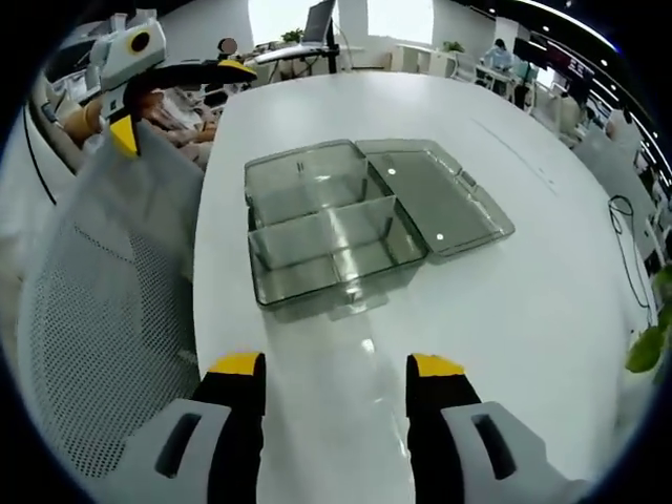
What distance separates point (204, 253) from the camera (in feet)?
0.651

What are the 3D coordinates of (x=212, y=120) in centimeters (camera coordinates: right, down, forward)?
(-66.1, -72.4, 87.9)

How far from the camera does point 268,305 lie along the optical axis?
0.393 feet

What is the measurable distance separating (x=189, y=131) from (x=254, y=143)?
867 millimetres

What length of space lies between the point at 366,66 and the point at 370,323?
491.6cm

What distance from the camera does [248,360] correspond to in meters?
0.087

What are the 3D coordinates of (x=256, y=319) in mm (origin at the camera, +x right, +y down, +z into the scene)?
(-63, 50, 162)

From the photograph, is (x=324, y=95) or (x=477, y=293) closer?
(x=477, y=293)

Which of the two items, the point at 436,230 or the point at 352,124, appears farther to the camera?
the point at 352,124

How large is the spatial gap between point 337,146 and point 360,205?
104mm

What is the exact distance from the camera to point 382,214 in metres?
0.169

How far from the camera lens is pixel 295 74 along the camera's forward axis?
2.323 meters

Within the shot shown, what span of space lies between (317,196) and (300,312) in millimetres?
124

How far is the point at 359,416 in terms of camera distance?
122 mm

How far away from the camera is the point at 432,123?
34.2cm

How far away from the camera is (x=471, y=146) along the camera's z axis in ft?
0.987

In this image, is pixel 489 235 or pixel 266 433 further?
pixel 489 235

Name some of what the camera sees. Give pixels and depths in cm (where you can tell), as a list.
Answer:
- mesh chair (104, 315)
- box (315, 279): 17.9 cm
